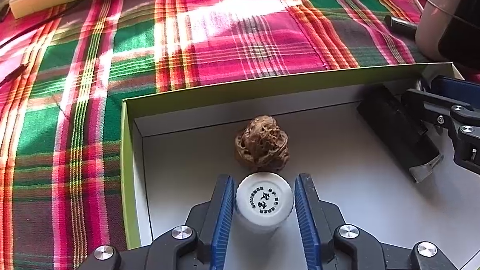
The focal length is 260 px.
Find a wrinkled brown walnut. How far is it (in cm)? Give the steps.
Pixel: (262, 143)
Endpoints: (262, 115), (262, 171)
Apparent size = 171 − 115 = 56 px
Physical size ≈ 2.7 cm
Depth = focal length × physical size / apparent size = 260 × 2.7 / 56 = 12.5 cm
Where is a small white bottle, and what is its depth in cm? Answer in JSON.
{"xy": [264, 202], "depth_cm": 11.2}
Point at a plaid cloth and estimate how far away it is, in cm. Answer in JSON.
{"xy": [246, 30], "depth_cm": 20.9}
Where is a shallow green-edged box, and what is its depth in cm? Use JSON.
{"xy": [126, 167], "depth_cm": 10.0}
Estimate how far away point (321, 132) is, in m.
0.160
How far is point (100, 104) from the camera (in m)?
0.151
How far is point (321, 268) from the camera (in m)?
0.066
